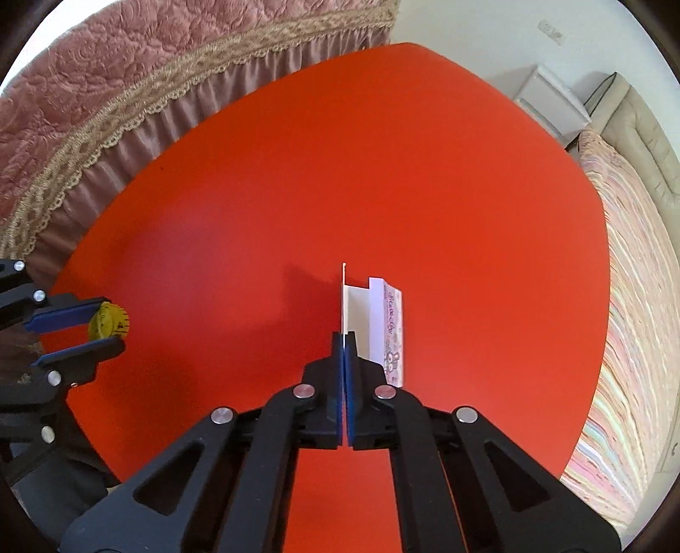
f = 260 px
Quick check: how far is the red worktop located at [340, 170] from the printed white paper card located at [385, 323]? (in centimetres)
13.1 cm
Quick check: how far is the point at [363, 500] from the point at [146, 317]? (in centimetres)
19.8 cm
Quick check: how far is the point at [510, 155] from the point at [547, 221]? (in centimetres)
10.1 cm
Quick check: how far is the point at [408, 197] from the point at [359, 446]? (in centimetres)
19.2 cm
